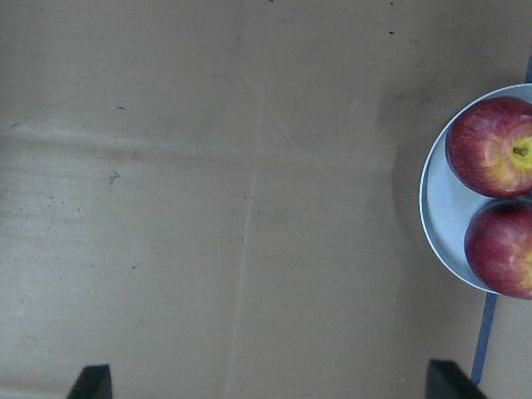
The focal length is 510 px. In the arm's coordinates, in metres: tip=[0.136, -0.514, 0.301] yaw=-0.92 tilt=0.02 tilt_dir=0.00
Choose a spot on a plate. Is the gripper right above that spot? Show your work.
Plate: at (435, 228)
Spot straight below the gripper: (239, 226)
Gap right in the picture: about 0.175 m
Gap up in the picture: about -0.004 m
Picture right, in the arm's axes = (cos(yaw), sin(yaw)) = (cos(-0.92), sin(-0.92)) = (0.606, -0.796)
Picture up, in the arm's axes = (-sin(yaw), cos(yaw)) = (0.796, 0.606)
Move = gap right * picture right + gap up * picture up = 0.175 * (0.606, -0.796) + (-0.004) * (0.796, 0.606) = (0.103, -0.142) m
New position = tip + move = (0.136, -0.514) + (0.103, -0.142) = (0.239, -0.656) m
Length of the move = sqrt(0.103^2 + (-0.142)^2) = 0.175 m
Lined up (within 0.02 m)? 0.175 >= 0.02, so no
